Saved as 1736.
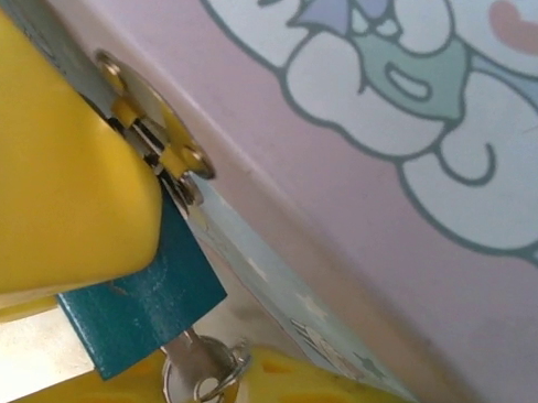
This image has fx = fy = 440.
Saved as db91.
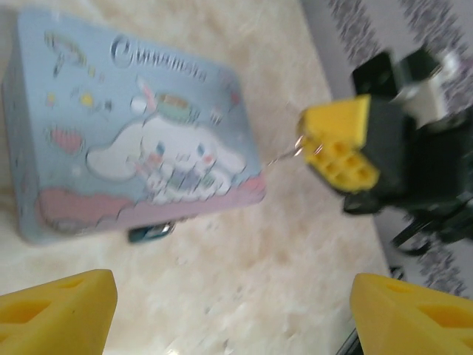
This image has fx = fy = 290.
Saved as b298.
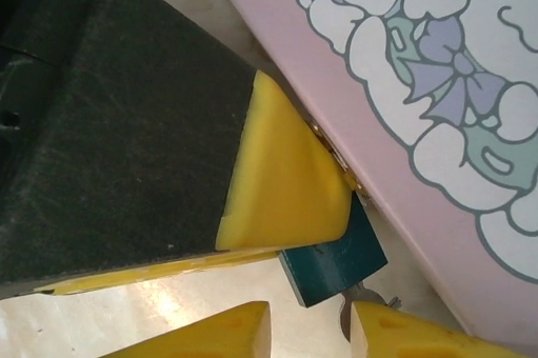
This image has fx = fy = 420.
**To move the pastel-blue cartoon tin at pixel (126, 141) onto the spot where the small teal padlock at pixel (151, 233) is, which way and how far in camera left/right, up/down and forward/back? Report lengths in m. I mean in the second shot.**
0.003 m to the right, then 0.064 m down, then 0.045 m forward.

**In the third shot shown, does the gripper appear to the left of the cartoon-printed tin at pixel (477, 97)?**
Yes.

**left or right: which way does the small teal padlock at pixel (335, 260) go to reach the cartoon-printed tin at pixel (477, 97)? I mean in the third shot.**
Right.

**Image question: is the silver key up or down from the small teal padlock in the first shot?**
Down.

